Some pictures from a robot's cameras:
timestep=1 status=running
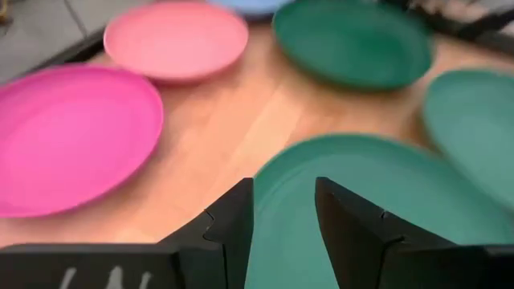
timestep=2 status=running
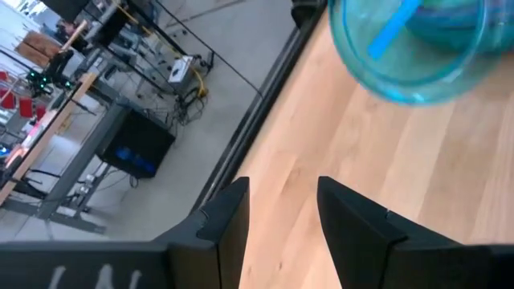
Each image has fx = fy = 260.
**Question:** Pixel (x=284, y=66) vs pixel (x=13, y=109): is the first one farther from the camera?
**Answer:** no

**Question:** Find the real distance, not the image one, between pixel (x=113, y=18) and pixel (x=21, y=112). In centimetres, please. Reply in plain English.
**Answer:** Somewhere around 128.8 centimeters.

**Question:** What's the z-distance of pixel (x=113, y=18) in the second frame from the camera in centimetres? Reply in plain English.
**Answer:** Pixel (x=113, y=18) in the second frame sits about 272.9 centimeters away.

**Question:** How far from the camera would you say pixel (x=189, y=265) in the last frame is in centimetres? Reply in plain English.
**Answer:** Close to 4.1 centimeters.

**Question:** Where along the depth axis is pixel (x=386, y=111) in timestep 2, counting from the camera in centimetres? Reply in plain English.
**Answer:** Its depth is about 37.0 centimeters.

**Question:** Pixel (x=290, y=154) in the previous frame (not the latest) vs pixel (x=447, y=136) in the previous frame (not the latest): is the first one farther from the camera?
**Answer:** no

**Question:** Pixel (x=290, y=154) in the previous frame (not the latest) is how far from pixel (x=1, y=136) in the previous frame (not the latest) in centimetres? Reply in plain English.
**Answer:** Roughly 30.2 centimeters.

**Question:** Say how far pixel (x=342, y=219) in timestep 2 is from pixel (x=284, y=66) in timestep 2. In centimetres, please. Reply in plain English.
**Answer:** Around 50.3 centimeters.

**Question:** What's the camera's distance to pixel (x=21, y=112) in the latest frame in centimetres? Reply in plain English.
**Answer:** Around 238.7 centimeters.

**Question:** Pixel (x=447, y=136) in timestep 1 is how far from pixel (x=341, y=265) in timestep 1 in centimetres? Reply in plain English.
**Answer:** Around 34.2 centimeters, point to point.

